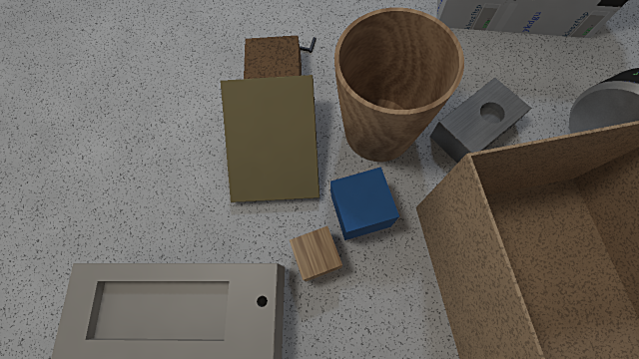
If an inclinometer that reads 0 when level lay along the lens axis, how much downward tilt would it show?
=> 71°
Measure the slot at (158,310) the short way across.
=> 0.04 m
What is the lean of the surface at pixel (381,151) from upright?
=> 6°
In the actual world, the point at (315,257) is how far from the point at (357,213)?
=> 0.05 m
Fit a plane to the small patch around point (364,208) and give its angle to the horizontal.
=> 0°
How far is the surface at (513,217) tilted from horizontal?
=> 0°
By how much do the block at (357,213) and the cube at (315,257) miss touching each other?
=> 0.01 m
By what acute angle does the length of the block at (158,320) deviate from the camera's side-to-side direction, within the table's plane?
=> 0°
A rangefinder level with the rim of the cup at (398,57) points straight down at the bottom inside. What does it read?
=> 0.10 m
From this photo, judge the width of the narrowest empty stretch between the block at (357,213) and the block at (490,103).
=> 0.07 m
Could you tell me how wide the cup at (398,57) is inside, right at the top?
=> 0.08 m
